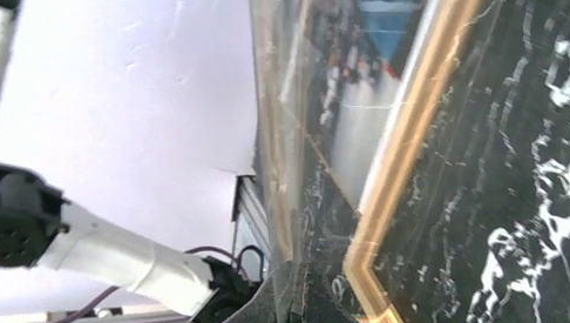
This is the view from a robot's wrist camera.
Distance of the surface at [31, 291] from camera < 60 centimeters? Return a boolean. false
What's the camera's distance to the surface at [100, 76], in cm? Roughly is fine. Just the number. 82
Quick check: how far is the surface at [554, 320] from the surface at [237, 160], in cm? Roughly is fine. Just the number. 69
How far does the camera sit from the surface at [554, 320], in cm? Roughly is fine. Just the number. 30
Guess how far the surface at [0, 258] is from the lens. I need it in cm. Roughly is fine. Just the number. 50
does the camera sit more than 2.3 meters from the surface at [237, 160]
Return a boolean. false
